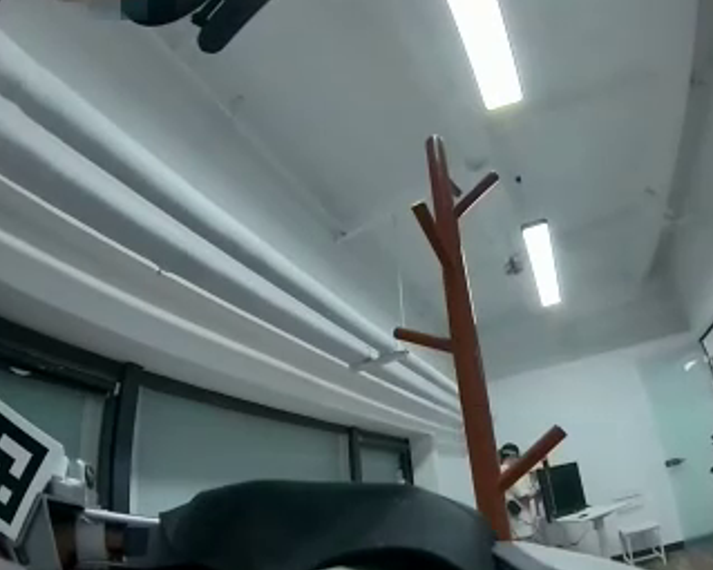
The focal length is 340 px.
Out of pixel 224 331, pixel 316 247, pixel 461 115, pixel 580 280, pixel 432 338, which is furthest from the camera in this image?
pixel 580 280

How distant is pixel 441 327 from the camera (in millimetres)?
4399

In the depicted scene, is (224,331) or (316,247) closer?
(224,331)

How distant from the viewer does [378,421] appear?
8.609 ft

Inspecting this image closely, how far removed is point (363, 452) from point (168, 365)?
6.062 ft

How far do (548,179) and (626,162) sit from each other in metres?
0.741

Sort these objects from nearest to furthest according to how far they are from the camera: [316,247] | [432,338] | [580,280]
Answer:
[432,338] → [316,247] → [580,280]

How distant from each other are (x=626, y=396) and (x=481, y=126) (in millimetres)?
3448

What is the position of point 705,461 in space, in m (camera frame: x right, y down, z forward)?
(3.752, 1.774, 2.030)

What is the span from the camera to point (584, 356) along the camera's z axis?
3.622m

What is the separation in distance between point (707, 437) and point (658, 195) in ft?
9.342

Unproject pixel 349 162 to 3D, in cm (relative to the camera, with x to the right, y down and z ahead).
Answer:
(-7.4, -91.4, 265.9)

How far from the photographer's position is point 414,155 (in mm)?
2587

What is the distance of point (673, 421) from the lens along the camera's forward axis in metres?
2.501

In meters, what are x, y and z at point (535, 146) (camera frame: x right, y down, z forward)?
(1.315, -1.178, 2.462)

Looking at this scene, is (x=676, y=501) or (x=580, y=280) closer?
(x=676, y=501)

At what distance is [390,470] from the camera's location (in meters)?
3.031

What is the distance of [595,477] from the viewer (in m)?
2.758

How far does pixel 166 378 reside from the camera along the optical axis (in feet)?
5.870

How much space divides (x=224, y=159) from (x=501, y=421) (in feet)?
13.220

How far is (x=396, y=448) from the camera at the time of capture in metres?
3.246

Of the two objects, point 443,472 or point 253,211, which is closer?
point 253,211

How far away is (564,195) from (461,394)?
3.170m
